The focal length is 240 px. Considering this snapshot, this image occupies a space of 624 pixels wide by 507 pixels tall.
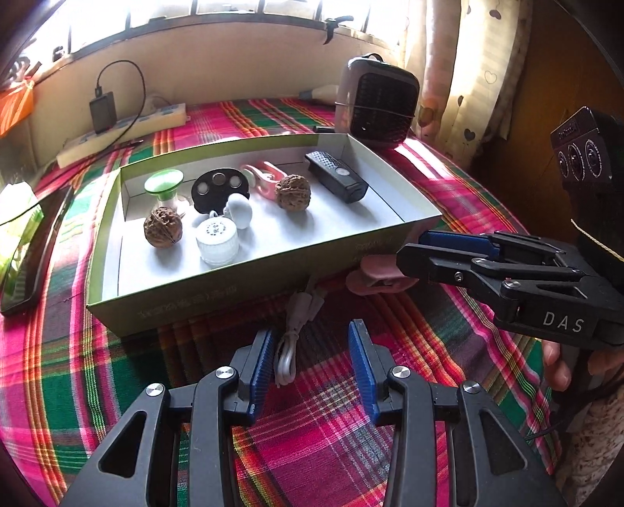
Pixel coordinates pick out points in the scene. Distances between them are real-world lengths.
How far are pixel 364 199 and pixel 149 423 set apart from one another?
0.226 metres

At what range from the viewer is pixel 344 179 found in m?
0.196

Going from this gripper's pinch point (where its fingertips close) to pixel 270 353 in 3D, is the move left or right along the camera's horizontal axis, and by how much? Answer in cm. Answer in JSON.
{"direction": "left", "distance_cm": 1.8}

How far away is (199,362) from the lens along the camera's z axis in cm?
10.9

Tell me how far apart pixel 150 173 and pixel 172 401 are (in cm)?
19.5

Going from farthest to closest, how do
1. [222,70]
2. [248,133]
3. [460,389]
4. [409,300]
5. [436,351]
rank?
[222,70]
[248,133]
[409,300]
[436,351]
[460,389]

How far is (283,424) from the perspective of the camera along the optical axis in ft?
0.320

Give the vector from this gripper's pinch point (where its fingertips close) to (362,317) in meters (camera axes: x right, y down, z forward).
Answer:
(0.031, -0.003, 0.012)

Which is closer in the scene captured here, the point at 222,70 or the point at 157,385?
the point at 157,385

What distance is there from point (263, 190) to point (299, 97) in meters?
0.396

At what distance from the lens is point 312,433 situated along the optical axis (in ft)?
0.315

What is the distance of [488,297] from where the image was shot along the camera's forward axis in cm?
8.0

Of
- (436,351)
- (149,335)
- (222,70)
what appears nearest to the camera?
(149,335)

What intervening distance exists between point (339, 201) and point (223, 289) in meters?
0.138

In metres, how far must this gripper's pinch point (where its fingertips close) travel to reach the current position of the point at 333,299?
0.025

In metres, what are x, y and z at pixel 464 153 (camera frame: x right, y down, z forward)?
(0.588, -0.433, 0.718)

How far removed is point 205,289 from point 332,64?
60.3 cm

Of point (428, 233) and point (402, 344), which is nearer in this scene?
point (402, 344)

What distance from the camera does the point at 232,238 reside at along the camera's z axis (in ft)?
0.455

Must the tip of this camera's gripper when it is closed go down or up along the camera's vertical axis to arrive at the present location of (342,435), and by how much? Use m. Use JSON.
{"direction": "down", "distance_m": 0.050}

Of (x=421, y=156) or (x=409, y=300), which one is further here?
(x=421, y=156)

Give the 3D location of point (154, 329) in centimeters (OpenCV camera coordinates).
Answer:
(-9.0, 3.7, 11.3)

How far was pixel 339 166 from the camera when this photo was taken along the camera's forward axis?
8.29 inches

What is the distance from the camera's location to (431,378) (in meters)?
0.121

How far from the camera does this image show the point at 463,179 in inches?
13.16

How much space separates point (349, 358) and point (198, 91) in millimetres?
541

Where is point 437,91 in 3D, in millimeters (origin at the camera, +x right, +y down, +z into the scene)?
(262, -363, 354)
